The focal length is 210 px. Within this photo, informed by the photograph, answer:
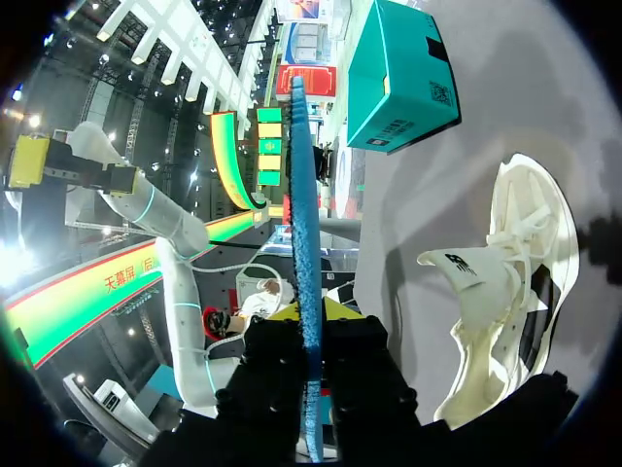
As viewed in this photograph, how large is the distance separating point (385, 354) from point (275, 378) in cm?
4.5

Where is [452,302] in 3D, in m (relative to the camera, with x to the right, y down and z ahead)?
(0.234, 0.134, 0.276)

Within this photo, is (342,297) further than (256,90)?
No

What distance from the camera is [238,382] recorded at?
0.180 ft

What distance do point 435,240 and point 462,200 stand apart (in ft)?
0.34

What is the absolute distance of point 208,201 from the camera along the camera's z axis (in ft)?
23.18

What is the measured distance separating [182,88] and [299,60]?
4.42 metres

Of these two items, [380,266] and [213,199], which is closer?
[380,266]

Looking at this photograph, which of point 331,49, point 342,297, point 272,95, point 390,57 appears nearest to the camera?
point 390,57

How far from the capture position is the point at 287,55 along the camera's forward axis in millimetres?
6051

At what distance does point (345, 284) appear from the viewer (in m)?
2.38

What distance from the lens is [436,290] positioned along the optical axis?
32.9 cm

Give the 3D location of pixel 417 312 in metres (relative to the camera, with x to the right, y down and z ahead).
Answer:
(0.225, 0.197, 0.385)

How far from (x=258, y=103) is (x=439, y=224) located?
875.6 centimetres

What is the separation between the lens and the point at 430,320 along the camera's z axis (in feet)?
1.08

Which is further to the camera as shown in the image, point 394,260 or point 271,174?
point 271,174

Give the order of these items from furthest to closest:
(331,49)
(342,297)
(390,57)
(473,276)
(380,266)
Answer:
(331,49) > (342,297) > (380,266) > (390,57) > (473,276)

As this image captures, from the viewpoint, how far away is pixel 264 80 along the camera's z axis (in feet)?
22.55

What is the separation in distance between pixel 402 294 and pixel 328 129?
24.423ft

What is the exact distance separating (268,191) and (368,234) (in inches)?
298.73

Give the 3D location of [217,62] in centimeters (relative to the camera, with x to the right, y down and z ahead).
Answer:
(-359.4, -589.2, 518.2)

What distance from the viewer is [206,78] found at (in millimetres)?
5043

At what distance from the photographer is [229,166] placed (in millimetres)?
7037
